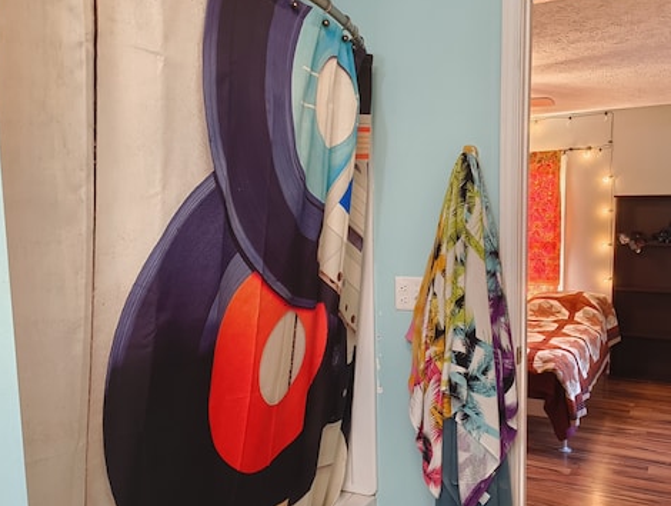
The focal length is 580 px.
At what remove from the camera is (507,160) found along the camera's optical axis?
1.90 metres

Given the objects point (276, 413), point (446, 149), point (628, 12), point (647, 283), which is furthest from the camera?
point (647, 283)

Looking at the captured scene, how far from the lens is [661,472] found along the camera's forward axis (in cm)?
317

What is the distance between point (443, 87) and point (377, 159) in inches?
13.5

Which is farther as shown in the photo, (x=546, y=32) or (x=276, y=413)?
(x=546, y=32)

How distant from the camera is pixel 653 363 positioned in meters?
5.00

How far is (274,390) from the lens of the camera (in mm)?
1696

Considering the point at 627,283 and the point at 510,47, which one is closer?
the point at 510,47

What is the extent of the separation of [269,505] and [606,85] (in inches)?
157

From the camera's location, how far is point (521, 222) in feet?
6.26

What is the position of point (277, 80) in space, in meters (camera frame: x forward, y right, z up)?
(1.66, -0.16, 0.48)

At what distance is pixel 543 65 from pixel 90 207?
11.1ft

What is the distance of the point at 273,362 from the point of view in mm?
1677

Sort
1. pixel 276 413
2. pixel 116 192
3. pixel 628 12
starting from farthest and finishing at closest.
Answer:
pixel 628 12
pixel 276 413
pixel 116 192

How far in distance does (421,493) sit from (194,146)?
4.97 ft

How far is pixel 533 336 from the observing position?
417cm

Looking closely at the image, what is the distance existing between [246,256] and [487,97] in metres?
0.99

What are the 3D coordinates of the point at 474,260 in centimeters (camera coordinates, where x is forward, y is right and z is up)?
(185, 45, -3)

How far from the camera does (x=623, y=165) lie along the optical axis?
17.4 ft

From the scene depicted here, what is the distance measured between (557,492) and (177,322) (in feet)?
8.33

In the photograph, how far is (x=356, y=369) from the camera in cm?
221

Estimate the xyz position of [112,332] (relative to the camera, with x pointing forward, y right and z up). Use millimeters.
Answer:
(1203, -451, -162)

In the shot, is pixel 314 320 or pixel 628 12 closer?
pixel 314 320
